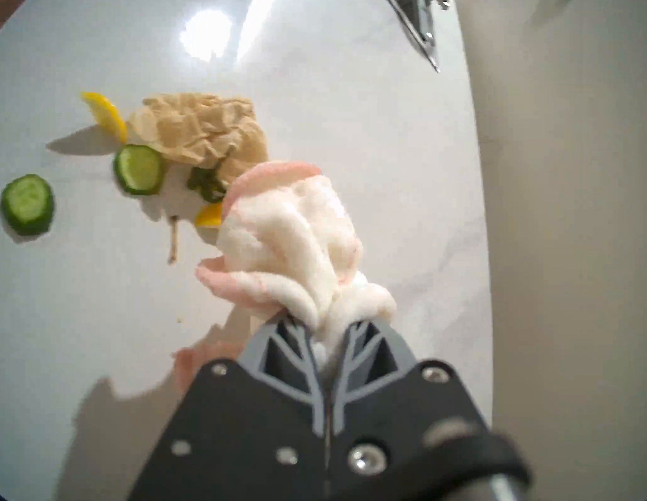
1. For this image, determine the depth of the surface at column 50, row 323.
roughly 13.2cm
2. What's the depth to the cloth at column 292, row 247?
roughly 9.9cm
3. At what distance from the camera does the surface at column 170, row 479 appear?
roughly 4.8cm
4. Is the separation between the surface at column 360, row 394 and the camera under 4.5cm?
no
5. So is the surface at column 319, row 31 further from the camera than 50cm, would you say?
no
